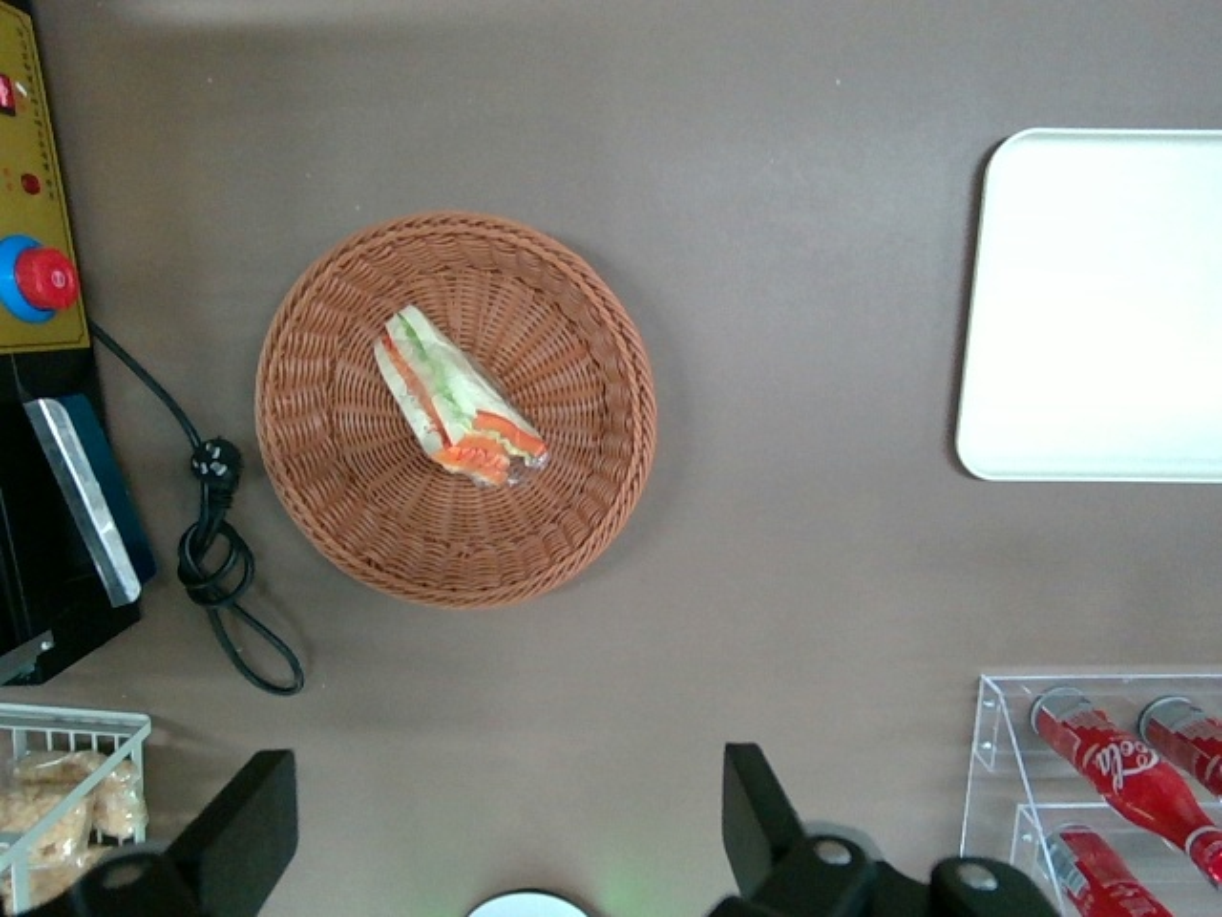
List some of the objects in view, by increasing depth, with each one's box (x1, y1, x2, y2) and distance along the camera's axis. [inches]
- wrapped sandwich: [374, 306, 548, 485], 18.5 in
- red soda bottle: [1031, 688, 1222, 886], 21.3 in
- white rectangular tray: [957, 130, 1222, 481], 22.9 in
- round wicker basket: [256, 212, 657, 608], 23.1 in
- packaged bread: [0, 783, 94, 865], 23.6 in
- packaged bread: [13, 749, 149, 841], 24.8 in
- white plastic basket: [0, 705, 151, 913], 25.3 in
- clear plastic bin: [960, 672, 1222, 917], 26.2 in

